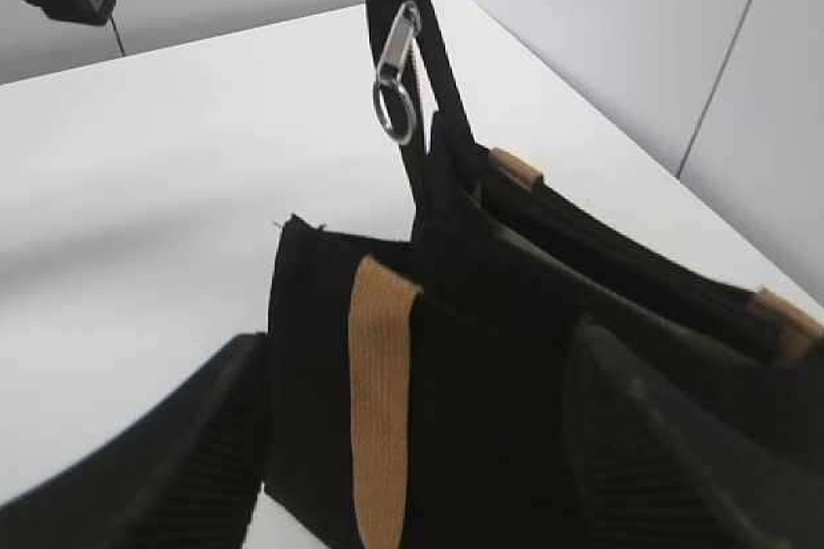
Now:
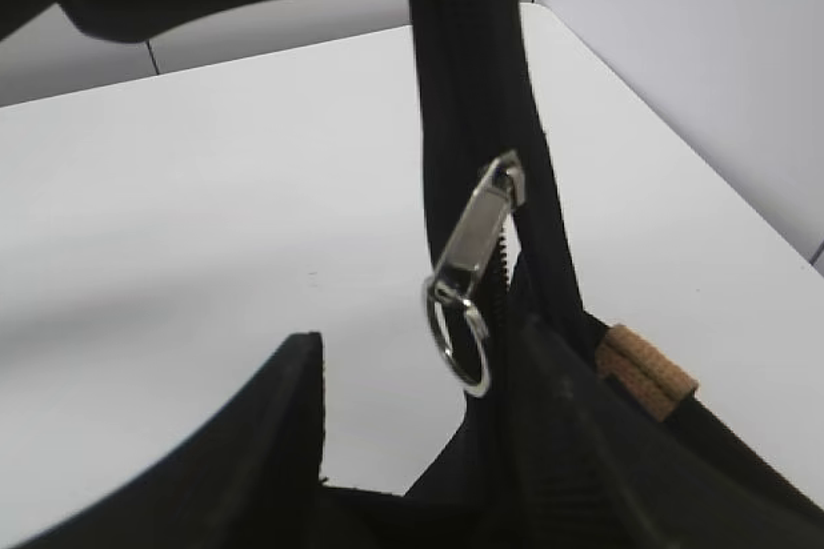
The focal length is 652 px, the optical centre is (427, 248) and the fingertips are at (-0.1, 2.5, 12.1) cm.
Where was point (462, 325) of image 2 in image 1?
[395, 99]
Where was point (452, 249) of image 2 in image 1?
[386, 54]
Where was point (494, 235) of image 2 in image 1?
[406, 47]
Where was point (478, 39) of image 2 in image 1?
out of view
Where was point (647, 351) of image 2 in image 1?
[513, 159]
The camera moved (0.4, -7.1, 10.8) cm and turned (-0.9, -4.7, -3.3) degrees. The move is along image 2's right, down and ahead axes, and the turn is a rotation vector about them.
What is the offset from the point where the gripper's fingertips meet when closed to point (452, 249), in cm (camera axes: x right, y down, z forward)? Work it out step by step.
In image 1: (386, 54)
Lens distortion: small
With the camera's turn undone = (386, 54) rotated by (0.9, 4.7, 3.3) degrees = (451, 43)
Disparity in y = 43 - 249 = -206 px
Pixels from centre = 43 - 248 = -205 px
Depth = (focal length * move down - pixels from centre * move ahead) / disparity = (652 * (-7.1) - (-205) * 10.8) / (-206) = (-4629.2 - (-2214)) / (-206) = -2415.2 / (-206) = 11.7 cm
Right of the camera = (x - centre x) * depth / focal length = (452 - 427) * 11.7 / 652 = 0.4 cm
Down from the camera = (y - centre y) * depth / focal length = (249 - 248) * 11.7 / 652 = 0.0 cm
From the fingertips = (right, down, depth) - fingertips = (0.4, 0.0, 11.7) - (-0.1, 2.5, 12.1) = (0.5, -2.5, -0.4) cm
Between the fingers? no
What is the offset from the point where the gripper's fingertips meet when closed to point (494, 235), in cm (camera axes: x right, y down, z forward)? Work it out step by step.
In image 1: (406, 47)
Lens distortion: small
With the camera's turn undone = (406, 47) rotated by (0.9, 4.7, 3.3) degrees = (472, 36)
Disparity in y = 36 - 235 = -199 px
Pixels from centre = 36 - 248 = -212 px
Depth = (focal length * move down - pixels from centre * move ahead) / disparity = (652 * (-7.1) - (-212) * 10.8) / (-199) = (-4629.2 - (-2289.6)) / (-199) = -2339.6 / (-199) = 11.8 cm
Right of the camera = (x - centre x) * depth / focal length = (494 - 427) * 11.8 / 652 = 1.2 cm
Down from the camera = (y - centre y) * depth / focal length = (235 - 248) * 11.8 / 652 = -0.2 cm
From the fingertips = (right, down, depth) - fingertips = (1.2, -0.2, 11.8) - (-0.1, 2.5, 12.1) = (1.3, -2.7, -0.3) cm
Between the fingers? no
